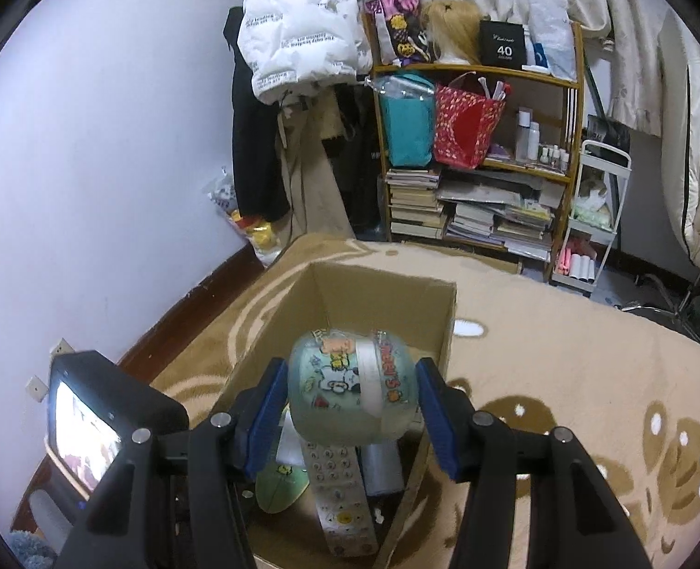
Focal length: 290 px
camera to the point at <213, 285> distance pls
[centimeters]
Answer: Close to 116.8 cm.
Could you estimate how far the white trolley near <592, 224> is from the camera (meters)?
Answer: That's 0.679 m.
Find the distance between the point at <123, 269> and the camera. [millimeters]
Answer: I'd say 805 mm.
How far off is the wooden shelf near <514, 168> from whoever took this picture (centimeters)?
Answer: That's 77.1 cm.
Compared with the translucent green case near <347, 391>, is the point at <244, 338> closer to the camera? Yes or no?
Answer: No
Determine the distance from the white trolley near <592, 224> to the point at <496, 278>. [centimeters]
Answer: Close to 67.4 cm.
